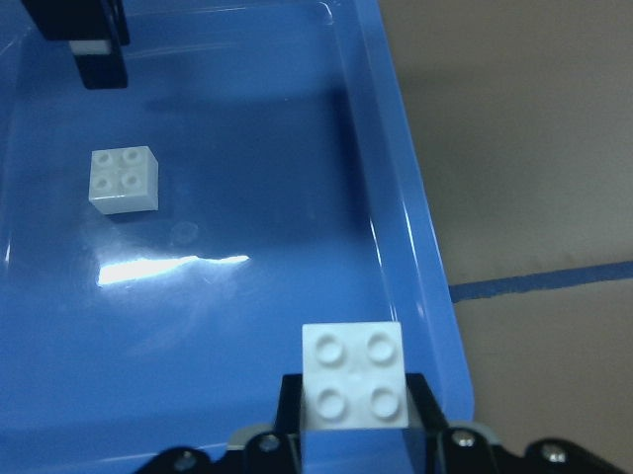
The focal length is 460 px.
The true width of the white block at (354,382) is 3 centimetres.
